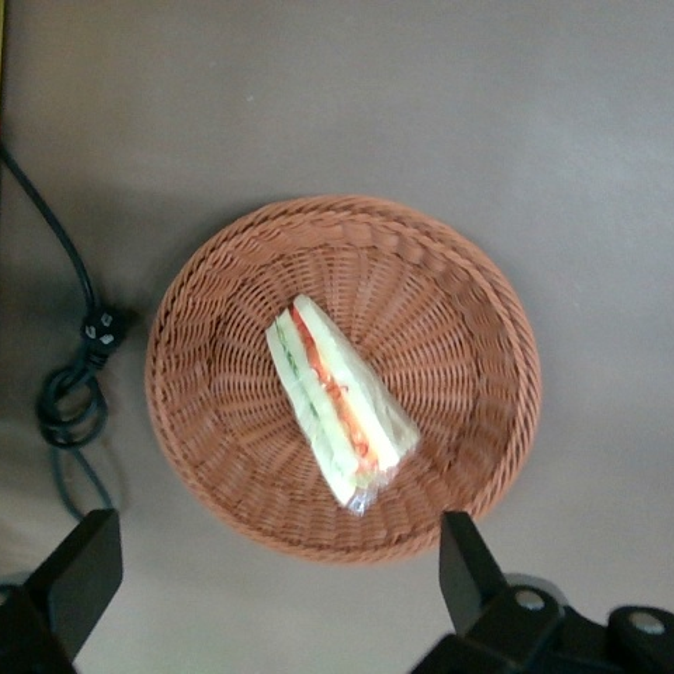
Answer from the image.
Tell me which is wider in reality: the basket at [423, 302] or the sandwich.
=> The basket.
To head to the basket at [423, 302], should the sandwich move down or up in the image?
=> Up.
